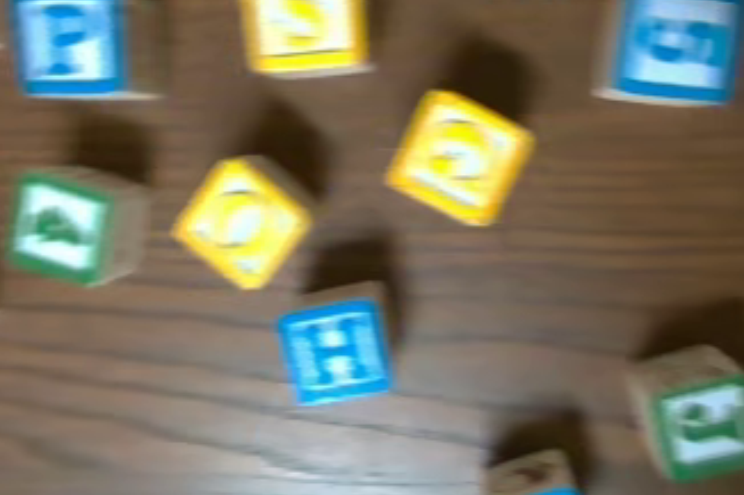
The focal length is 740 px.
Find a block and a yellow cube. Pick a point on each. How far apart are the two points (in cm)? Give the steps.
Block: pixel (464, 149), depth ≈ 21.2 cm
Yellow cube: pixel (240, 226), depth ≈ 22.3 cm
Offset across the image ≈ 6.9 cm
Depth offset = 22.3 - 21.2 = 1.1 cm
Distance = √(offset across the image² + depth offset²) = √(6.9² + 1.1²) = 7.0 cm
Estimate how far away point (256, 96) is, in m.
0.24
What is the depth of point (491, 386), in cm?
26.1
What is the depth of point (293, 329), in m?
0.23
